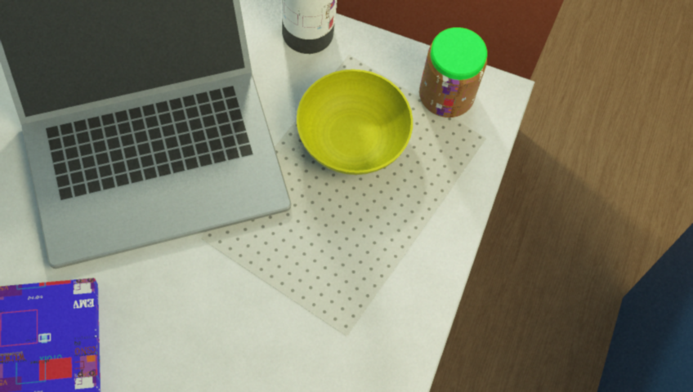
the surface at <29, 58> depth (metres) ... 1.40
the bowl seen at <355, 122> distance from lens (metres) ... 1.49
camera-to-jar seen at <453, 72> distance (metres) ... 1.39
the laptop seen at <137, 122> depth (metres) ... 1.46
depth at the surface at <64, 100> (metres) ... 1.44
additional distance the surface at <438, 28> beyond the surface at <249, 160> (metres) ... 0.57
